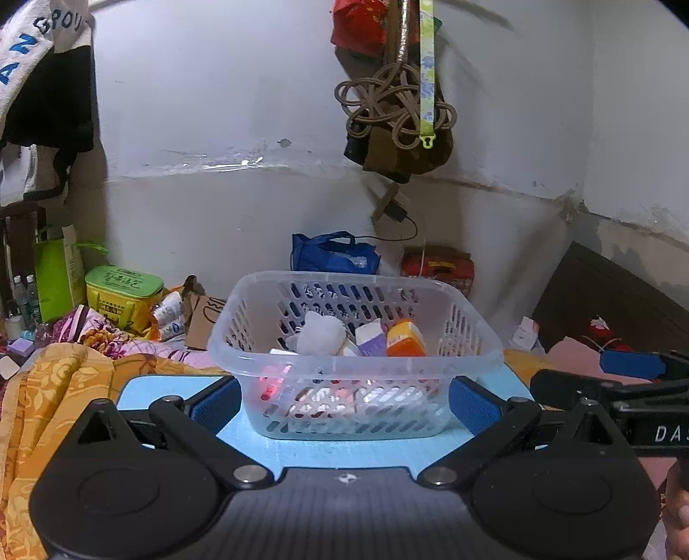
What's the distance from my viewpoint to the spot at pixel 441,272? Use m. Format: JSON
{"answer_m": 1.060}

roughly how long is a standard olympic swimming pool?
an olympic pool is 50 meters long.

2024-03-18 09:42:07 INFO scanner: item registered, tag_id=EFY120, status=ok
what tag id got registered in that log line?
the tag id is EFY120.

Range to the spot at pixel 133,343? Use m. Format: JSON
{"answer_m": 0.776}

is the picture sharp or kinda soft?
a bit soft and grainy

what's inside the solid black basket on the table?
the basket is actually clear plastic with holes

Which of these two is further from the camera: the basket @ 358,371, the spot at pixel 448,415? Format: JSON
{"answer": "spot at pixel 448,415"}

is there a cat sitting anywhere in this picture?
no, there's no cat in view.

